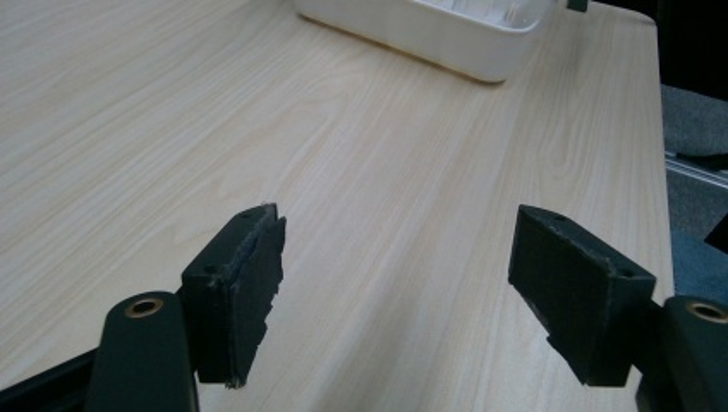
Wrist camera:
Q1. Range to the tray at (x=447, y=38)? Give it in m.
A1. 0.290 meters

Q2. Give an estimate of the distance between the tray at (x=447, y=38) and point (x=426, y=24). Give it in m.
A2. 0.019 meters

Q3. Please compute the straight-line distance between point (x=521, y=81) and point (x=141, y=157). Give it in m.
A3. 0.295 meters

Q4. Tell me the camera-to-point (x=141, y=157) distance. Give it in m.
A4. 0.234 meters

